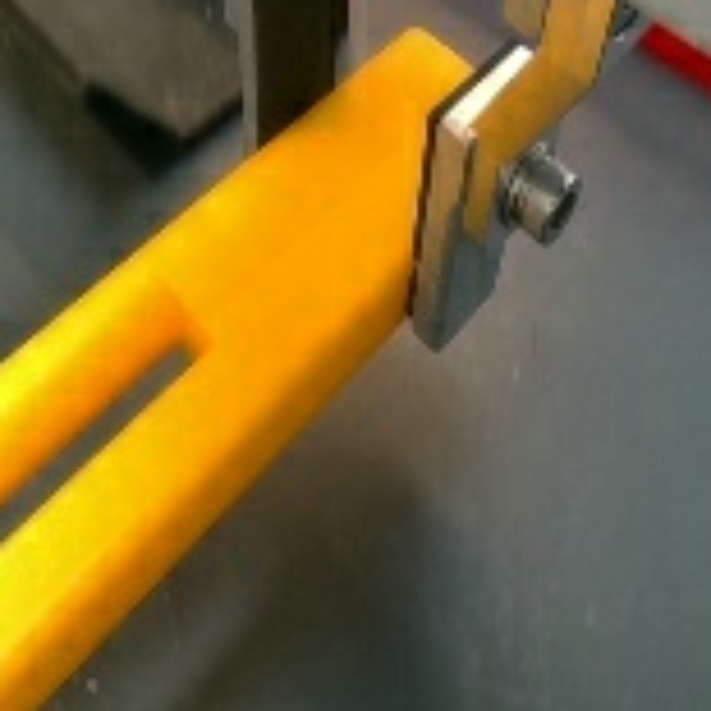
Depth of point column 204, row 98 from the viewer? 241 mm
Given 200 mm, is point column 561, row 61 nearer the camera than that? Yep
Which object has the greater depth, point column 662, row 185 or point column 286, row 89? Point column 662, row 185
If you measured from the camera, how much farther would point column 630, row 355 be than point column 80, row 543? 96 mm
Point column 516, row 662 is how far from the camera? 159 mm
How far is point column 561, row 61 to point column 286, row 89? 59 mm
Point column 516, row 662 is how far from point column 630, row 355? 76 mm
